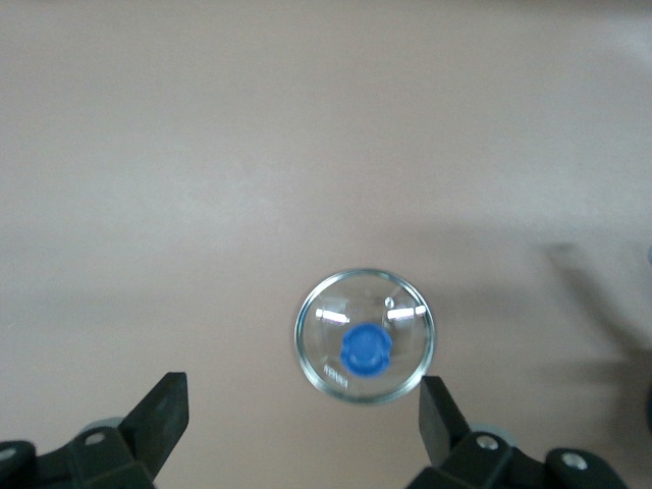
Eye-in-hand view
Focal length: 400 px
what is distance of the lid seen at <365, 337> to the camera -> Seen from the camera, the lid seen at <365, 337> lies at a depth of 43.9 cm.
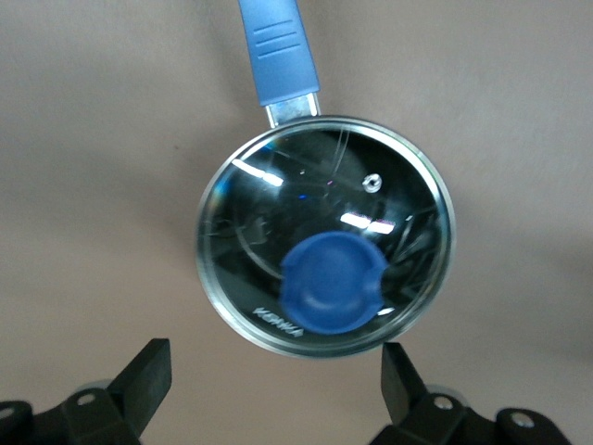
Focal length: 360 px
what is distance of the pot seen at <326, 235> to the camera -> Seen from the camera, the pot seen at <326, 235> lies at a depth of 19.8 cm.
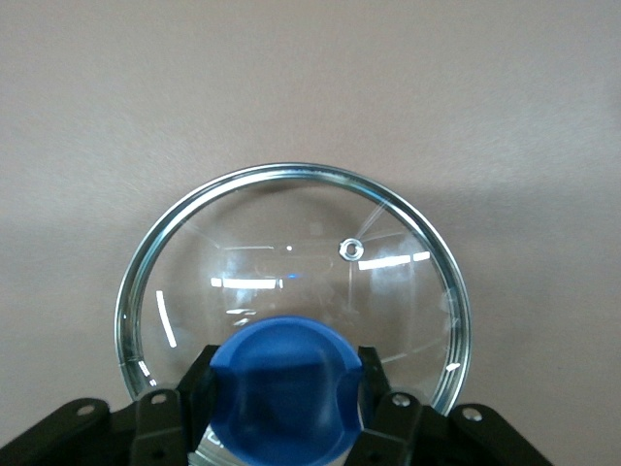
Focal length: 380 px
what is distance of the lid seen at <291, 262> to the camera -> Seen from the camera, the lid seen at <291, 262> lies at a depth of 20.1 cm.
